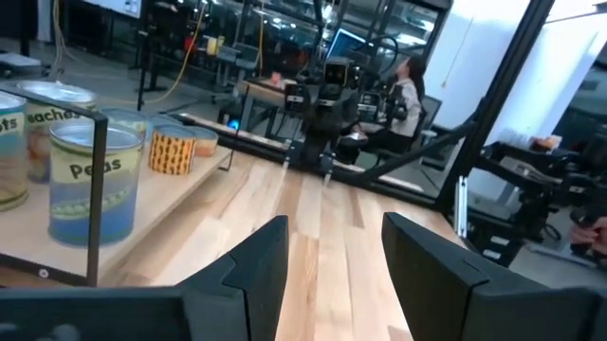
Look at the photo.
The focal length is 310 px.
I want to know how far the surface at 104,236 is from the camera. Roughly 27.5 centimetres.
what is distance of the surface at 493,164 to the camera The depth is 81.3 centimetres.
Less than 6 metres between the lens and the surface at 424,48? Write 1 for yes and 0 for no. 1
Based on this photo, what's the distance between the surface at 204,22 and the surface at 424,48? Straight line: 297.9 centimetres.
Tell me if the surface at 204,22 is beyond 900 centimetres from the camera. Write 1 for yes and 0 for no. 0
